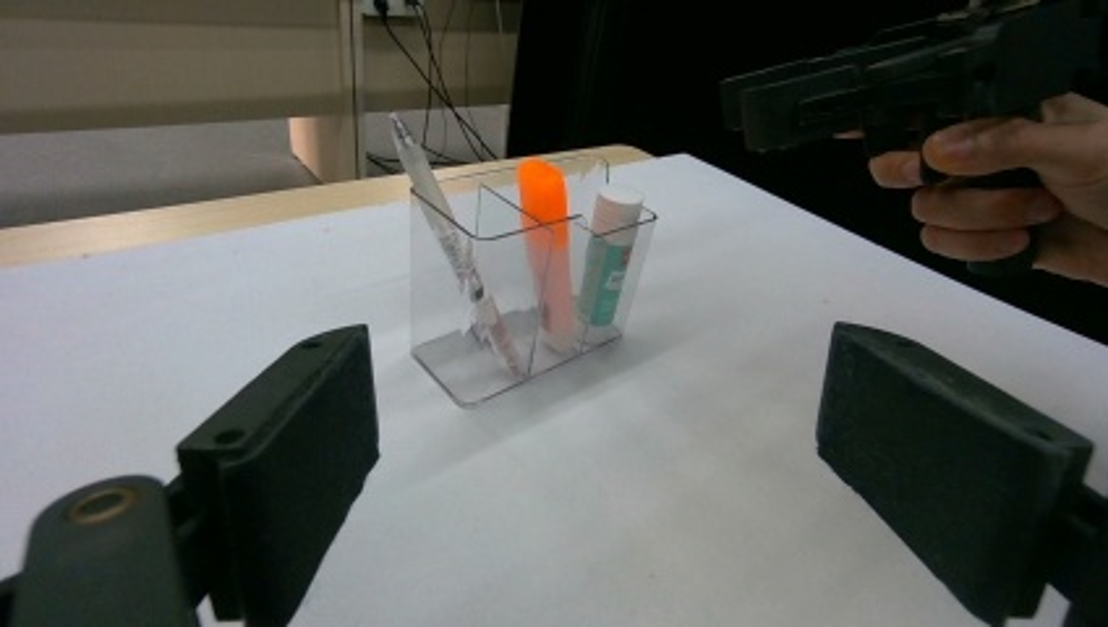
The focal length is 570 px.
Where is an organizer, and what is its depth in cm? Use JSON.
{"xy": [487, 346], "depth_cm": 28.0}
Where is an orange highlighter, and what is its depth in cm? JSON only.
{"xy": [544, 197], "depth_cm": 26.7}
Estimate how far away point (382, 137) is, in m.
2.076
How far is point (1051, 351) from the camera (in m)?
0.440
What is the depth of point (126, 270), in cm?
35.4
